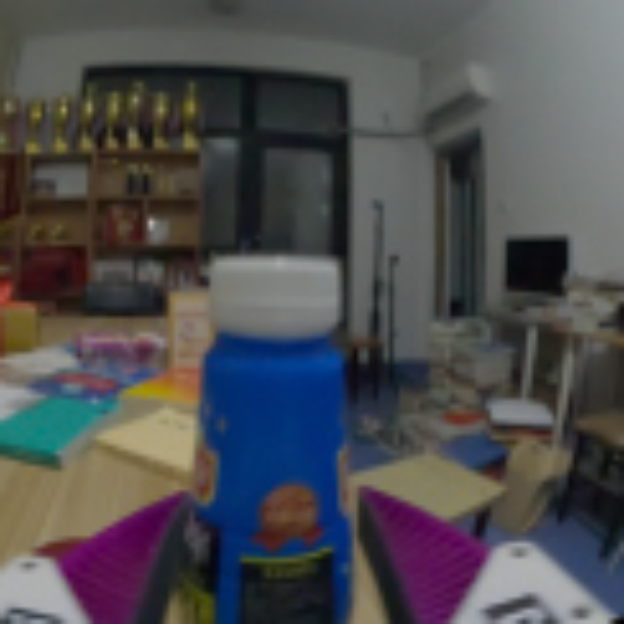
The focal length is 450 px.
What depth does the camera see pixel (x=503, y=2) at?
I'd say 248.4cm.
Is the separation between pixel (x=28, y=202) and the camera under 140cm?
No.
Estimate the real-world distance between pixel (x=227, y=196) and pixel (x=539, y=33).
275.7cm
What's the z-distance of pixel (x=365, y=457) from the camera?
Estimated at 225.7cm.
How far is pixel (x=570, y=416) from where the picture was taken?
Close to 221.8cm.
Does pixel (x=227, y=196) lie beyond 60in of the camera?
Yes.
